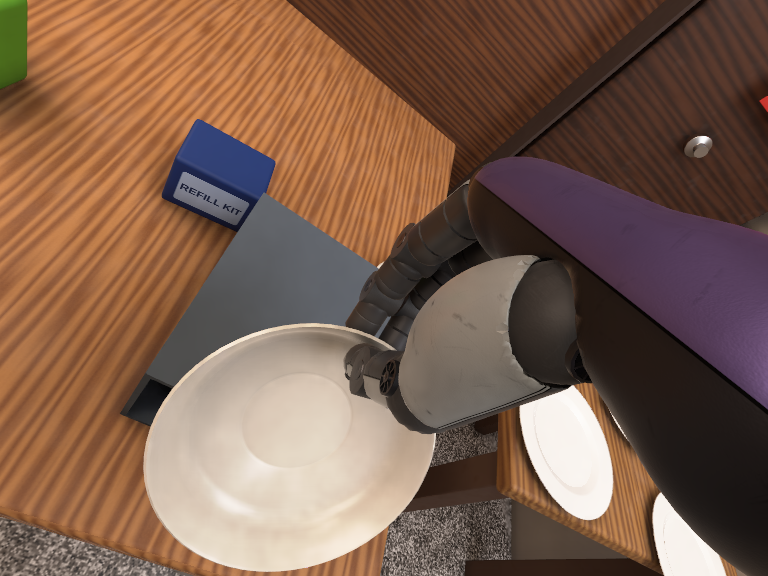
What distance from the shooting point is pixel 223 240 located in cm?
62.5

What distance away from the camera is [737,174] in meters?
1.322

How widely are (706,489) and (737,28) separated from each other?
144.8 centimetres

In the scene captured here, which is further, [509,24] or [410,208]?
[509,24]

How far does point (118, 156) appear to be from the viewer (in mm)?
587

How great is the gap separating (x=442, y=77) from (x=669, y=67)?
643 mm

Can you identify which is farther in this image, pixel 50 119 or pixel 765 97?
pixel 765 97

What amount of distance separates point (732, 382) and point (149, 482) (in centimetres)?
30.8

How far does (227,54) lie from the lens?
2.686ft

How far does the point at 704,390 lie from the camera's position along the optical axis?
0.079 m

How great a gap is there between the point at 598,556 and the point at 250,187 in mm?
1510

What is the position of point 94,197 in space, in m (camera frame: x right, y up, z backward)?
(-0.370, 0.116, -0.542)

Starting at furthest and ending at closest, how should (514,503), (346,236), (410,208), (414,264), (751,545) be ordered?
(514,503) → (410,208) → (346,236) → (414,264) → (751,545)

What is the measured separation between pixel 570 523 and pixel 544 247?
766mm

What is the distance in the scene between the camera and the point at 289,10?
1025 millimetres

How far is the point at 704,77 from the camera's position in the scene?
1150mm

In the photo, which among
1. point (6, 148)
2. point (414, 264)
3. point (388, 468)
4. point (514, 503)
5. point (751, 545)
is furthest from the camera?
point (514, 503)

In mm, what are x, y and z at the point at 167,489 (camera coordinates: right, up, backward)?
(-146, -136, -287)

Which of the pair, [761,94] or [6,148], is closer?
[6,148]

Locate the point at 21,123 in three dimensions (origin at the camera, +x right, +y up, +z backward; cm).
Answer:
(-45.3, 20.5, -53.0)

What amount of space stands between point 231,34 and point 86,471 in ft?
2.679

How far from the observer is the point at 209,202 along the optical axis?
594 mm

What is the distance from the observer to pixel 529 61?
132.4 centimetres
